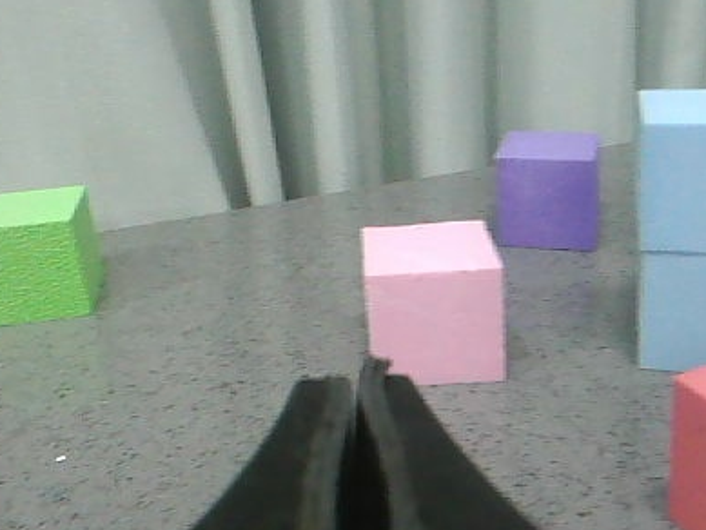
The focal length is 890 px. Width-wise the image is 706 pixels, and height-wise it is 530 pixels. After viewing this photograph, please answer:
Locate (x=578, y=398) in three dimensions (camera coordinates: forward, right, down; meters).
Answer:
(0.405, 0.101, 0.060)

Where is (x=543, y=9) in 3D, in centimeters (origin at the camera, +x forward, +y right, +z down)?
(70.6, 15.2, -20.4)

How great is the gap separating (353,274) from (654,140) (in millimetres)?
220

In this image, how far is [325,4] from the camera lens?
64.8 centimetres

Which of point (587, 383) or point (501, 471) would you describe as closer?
point (501, 471)

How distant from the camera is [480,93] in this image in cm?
72.9

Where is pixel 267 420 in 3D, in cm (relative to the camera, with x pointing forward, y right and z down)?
(40.8, -3.9, 7.0)

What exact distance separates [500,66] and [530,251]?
0.791ft

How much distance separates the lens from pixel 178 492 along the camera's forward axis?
1.199 ft

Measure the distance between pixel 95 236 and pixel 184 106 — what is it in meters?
0.13

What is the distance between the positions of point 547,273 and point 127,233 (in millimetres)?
297

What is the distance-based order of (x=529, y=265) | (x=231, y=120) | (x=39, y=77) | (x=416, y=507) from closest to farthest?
(x=416, y=507) → (x=529, y=265) → (x=39, y=77) → (x=231, y=120)

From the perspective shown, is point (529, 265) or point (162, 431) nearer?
point (162, 431)

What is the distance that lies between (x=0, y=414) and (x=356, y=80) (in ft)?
1.26

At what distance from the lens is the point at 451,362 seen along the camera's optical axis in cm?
41.7

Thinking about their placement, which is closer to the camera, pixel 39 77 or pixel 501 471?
pixel 501 471

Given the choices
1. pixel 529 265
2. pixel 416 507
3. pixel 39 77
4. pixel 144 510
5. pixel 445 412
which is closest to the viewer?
pixel 416 507

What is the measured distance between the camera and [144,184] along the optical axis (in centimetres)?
64.0

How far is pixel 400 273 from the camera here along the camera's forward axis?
401 mm

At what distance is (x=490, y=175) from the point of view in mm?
695

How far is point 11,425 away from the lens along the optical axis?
0.42m

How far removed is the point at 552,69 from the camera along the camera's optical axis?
0.72m

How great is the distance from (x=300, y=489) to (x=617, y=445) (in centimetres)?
31.0
